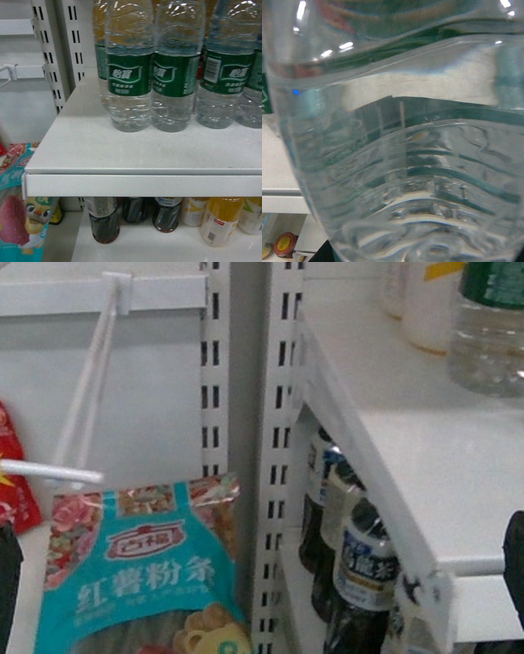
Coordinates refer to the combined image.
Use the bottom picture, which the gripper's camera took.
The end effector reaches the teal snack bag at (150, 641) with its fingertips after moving 5 cm left, 31 cm down and 23 cm forward.
